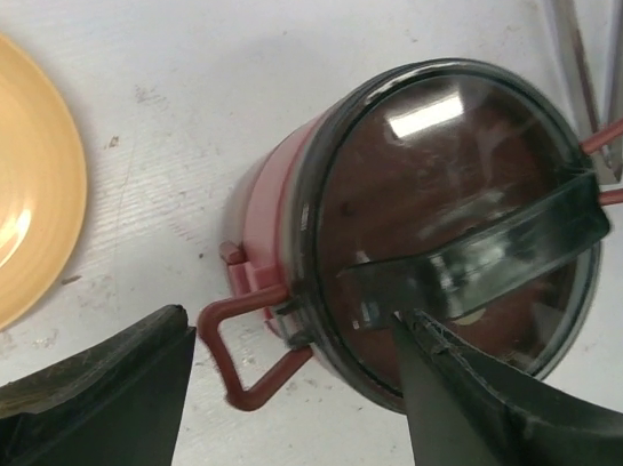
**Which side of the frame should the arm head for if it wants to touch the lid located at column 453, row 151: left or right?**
Right.

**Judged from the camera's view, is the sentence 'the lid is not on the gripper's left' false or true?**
True.

